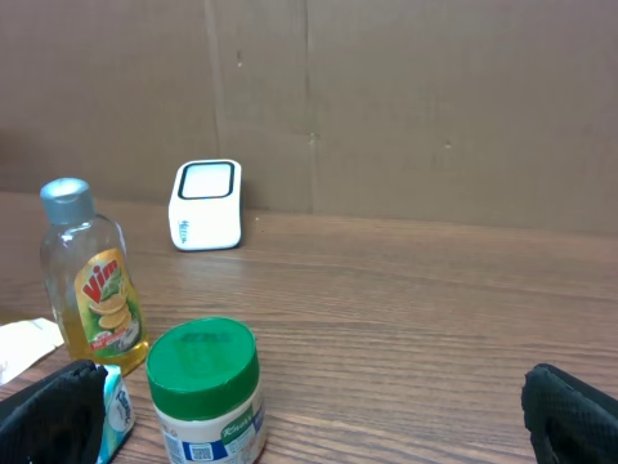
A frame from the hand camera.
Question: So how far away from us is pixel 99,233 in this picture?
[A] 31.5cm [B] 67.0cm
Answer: A

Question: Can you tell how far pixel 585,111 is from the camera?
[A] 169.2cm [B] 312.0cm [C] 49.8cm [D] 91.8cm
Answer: C

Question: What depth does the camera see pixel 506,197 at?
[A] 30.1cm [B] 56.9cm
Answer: B

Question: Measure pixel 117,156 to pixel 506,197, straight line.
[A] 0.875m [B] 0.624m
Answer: B

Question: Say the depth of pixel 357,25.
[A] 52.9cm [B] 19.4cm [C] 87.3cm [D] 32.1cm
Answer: A

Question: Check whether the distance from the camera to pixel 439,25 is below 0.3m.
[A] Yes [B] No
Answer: B

